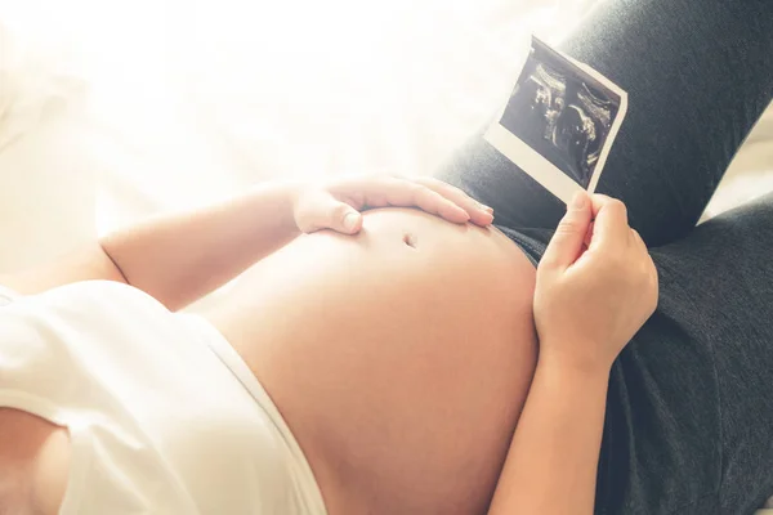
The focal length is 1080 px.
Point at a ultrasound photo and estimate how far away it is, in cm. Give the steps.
Pixel: (561, 120)
Opposite edges: (557, 52), (564, 200)
Apparent span = √((564 - 557)² + (200 - 52)²) = 148 px
True span ≈ 10.5 cm
Depth = focal length · true span / apparent span = 1080 · 10.5 / 148 = 76.6 cm
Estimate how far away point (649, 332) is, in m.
0.703
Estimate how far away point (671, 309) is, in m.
0.701
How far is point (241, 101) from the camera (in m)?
0.963
